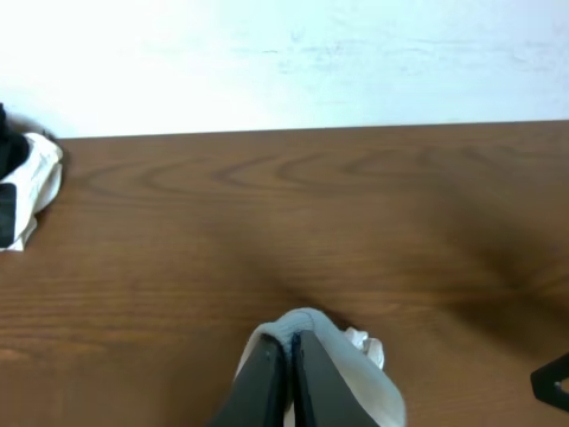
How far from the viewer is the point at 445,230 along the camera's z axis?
54.5cm

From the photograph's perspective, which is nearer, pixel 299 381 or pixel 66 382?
pixel 299 381

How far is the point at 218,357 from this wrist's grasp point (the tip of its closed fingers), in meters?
0.343

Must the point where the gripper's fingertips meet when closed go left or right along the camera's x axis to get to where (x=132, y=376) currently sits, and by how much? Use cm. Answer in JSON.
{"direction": "left", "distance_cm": 15.5}

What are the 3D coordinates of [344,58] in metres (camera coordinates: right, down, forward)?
(0.090, -0.232, 0.576)

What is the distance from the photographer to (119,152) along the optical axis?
59.5 centimetres

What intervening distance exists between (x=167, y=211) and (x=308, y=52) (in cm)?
30.5

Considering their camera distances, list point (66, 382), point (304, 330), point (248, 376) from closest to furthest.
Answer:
point (248, 376) → point (304, 330) → point (66, 382)

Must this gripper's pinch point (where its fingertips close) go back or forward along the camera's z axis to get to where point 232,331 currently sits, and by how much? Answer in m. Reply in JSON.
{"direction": "forward", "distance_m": 0.333}

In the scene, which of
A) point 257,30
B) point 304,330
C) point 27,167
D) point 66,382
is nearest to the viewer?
point 304,330

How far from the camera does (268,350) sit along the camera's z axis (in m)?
0.081

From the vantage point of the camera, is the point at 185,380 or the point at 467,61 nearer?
the point at 185,380

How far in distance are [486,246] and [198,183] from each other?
42.0 cm

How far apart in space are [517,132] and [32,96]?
81.0 centimetres

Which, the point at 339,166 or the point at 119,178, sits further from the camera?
the point at 339,166

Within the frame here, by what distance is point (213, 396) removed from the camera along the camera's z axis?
1.260ft

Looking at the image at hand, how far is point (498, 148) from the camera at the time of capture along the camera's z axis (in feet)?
2.211

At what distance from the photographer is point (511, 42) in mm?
595

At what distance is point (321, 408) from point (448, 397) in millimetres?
412

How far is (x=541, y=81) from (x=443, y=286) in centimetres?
44.5

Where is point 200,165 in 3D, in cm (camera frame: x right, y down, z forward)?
(-12.8, -7.4, 59.2)

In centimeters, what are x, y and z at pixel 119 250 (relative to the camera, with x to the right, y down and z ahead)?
(-20.7, 4.7, 48.5)

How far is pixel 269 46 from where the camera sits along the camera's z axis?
1.792 feet

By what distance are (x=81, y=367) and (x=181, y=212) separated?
0.219m

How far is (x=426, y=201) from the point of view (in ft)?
1.903

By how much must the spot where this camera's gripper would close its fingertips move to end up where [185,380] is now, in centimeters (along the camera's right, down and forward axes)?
(-10.1, 13.6, 29.7)

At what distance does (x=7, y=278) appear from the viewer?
0.448 metres
